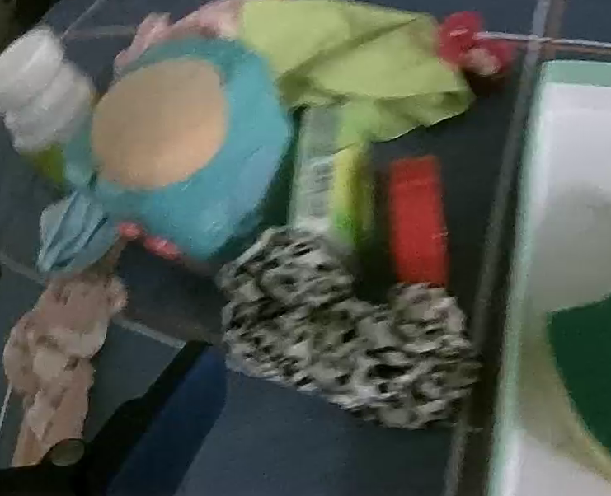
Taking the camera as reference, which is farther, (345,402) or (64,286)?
(64,286)

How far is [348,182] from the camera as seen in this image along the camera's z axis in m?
0.188

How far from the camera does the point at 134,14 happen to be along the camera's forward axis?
0.410 meters

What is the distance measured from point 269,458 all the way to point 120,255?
0.449 feet

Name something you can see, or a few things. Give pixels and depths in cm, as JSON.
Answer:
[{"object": "lime green cloth", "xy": [359, 69], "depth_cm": 22.9}, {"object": "black-and-white spotted scrunchie", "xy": [342, 341], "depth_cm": 15.7}]

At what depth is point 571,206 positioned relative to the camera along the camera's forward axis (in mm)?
189

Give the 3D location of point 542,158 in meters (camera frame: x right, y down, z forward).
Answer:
(0.102, -0.038, 0.201)

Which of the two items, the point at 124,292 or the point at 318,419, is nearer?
the point at 318,419

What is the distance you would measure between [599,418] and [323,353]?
87 mm

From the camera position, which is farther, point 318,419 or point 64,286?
point 64,286

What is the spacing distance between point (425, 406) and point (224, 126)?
4.35 inches

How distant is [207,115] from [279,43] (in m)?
0.125

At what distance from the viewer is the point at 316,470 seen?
177 millimetres

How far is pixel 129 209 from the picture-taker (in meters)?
0.170

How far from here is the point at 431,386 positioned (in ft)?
0.510

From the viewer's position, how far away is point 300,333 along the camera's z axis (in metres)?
0.163

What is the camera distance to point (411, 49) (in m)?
0.231

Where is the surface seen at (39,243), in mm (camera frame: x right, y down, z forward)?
(-172, 1, 292)
